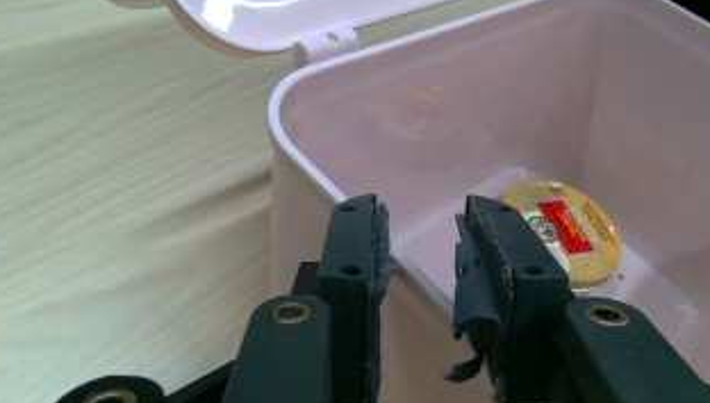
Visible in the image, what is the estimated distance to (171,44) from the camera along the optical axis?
354 millimetres

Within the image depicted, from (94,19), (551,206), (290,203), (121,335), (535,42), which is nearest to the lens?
(290,203)

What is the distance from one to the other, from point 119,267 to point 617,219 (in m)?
0.273

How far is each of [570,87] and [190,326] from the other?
23.2 centimetres

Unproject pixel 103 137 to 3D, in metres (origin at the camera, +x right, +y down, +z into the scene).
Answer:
(-0.141, -0.036, 0.286)

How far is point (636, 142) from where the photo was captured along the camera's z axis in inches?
10.28

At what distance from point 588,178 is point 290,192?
0.230 metres

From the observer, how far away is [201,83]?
33.1 centimetres

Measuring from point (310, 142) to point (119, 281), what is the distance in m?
0.122

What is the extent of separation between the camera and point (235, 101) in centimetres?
32.6

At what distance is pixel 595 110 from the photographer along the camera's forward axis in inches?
10.72

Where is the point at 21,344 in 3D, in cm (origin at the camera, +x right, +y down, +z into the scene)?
(-13.5, 5.8, 20.4)

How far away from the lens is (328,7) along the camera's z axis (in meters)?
0.184

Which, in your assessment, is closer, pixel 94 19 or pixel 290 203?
pixel 290 203

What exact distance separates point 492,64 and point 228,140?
0.160 meters

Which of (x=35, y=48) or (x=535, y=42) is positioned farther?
(x=35, y=48)

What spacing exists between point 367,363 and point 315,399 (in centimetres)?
2.3

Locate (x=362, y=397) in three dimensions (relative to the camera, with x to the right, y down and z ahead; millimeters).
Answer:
(1, 31, 78)

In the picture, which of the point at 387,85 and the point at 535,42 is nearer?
the point at 387,85

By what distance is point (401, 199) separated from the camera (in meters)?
0.253

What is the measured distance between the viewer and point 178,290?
0.231m

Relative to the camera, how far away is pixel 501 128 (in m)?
0.271

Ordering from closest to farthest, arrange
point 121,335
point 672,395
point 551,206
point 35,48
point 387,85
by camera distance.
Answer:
point 672,395
point 387,85
point 121,335
point 551,206
point 35,48
